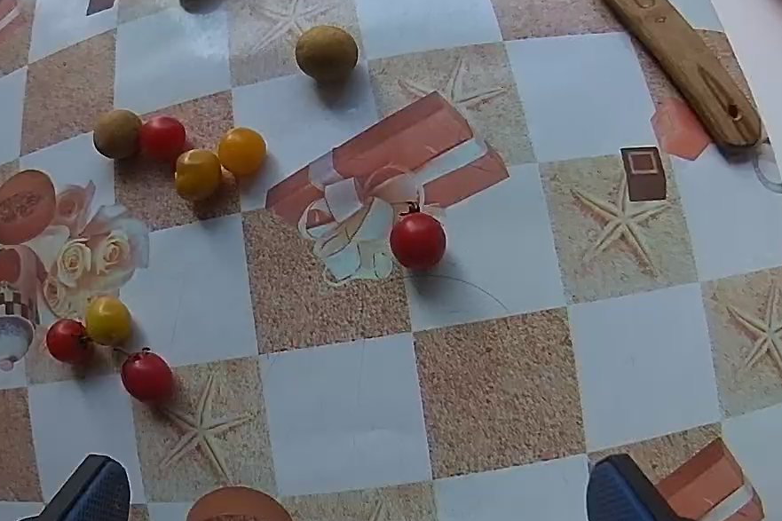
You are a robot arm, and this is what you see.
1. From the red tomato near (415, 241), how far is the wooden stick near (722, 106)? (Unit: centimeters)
16.6 cm.
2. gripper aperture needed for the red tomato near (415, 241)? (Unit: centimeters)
2.2 cm.
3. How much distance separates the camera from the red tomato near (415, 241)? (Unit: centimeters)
21.4 cm.
